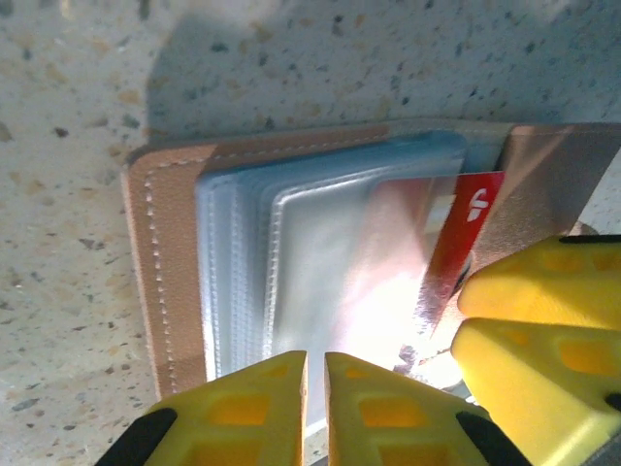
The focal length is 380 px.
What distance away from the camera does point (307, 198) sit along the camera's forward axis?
0.229ft

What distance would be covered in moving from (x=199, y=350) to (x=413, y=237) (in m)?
0.06

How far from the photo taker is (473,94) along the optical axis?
10.5 cm

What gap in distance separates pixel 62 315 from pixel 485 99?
11.9 centimetres

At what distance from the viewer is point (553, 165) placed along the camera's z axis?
0.429 feet

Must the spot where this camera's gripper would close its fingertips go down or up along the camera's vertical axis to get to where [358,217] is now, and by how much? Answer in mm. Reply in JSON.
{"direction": "up", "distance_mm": 37}

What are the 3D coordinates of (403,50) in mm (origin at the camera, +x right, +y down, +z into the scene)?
(21, -41, 84)

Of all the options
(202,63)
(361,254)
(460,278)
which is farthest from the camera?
(460,278)

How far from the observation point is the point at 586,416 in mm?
76

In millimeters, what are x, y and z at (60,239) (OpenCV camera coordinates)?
(-44, 1, 66)

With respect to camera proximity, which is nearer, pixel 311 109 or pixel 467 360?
pixel 311 109

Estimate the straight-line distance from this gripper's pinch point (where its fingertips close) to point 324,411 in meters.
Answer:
0.04

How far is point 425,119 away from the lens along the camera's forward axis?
98mm

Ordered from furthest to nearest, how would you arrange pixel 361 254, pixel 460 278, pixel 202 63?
pixel 460 278, pixel 361 254, pixel 202 63

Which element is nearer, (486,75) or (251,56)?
(251,56)

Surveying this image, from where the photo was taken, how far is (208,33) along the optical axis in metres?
0.06

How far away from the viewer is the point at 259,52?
6.8 cm

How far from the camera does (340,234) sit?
0.260 ft

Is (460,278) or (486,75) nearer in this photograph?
(486,75)

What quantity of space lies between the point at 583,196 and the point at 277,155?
0.478 feet

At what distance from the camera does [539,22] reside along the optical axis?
104mm

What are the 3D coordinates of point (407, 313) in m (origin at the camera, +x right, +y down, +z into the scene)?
(0.029, 0.025, 0.115)

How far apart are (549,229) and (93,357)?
0.17 meters

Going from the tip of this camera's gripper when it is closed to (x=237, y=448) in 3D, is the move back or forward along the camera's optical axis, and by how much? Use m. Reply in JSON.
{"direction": "back", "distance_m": 0.036}

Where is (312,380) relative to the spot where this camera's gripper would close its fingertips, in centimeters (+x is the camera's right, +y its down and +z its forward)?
(-0.1, 0.7, 1.3)

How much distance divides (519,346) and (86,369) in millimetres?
102

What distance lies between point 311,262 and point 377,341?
0.05m
